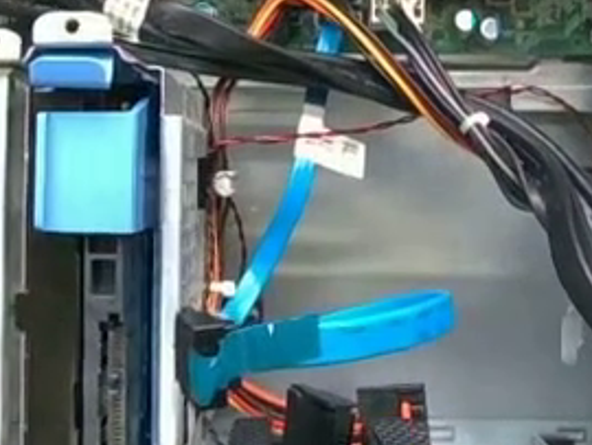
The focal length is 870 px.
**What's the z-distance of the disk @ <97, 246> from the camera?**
19.2 cm

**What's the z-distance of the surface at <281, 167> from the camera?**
34.1 cm

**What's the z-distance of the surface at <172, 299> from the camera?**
20.0 cm

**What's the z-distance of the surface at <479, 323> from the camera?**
34.7 cm

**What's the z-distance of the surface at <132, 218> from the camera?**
18.8 cm

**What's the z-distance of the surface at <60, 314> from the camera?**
19.3 cm

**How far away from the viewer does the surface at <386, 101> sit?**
27.6 cm

